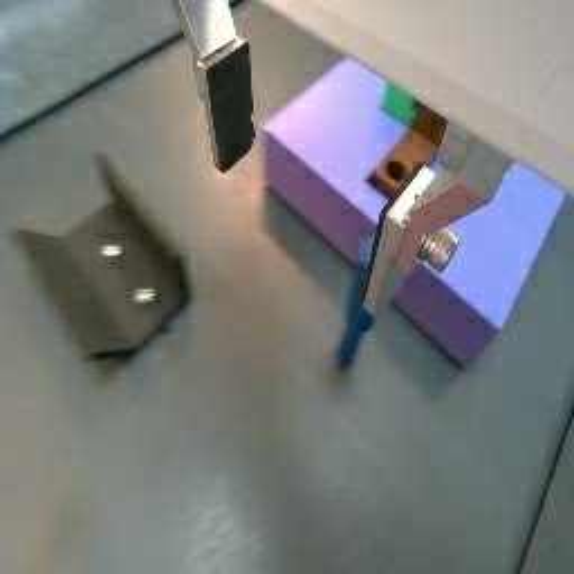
Give me the depth of the point at (429, 124).
Answer: 11.8 inches
Estimate how far from the lens the point at (99, 117) is.
Answer: 15.9 inches
Given the lavender slab near (312, 171) and the point at (126, 126), return the one farther from the camera.
Answer: the point at (126, 126)
What is the Euclidean distance between the point at (357, 537) and the point at (476, 359)?
Answer: 5.9 inches
From this vantage point, how far off is the point at (357, 537)?
Answer: 9.1 inches
